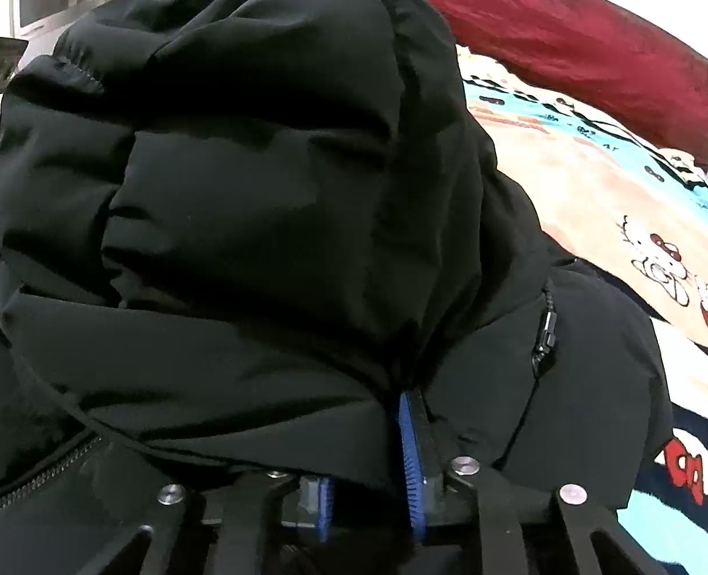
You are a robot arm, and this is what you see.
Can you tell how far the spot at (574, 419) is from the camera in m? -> 0.121
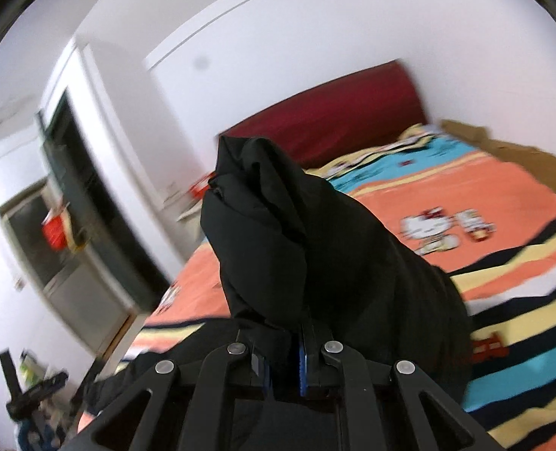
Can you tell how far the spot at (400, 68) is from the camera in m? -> 1.127
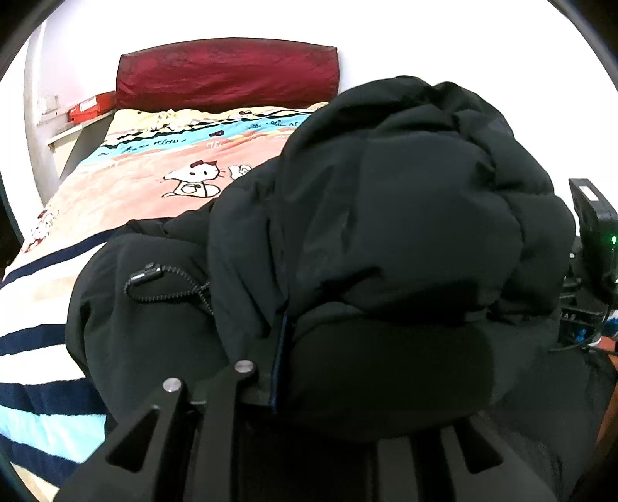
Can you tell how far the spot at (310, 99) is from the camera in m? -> 1.344
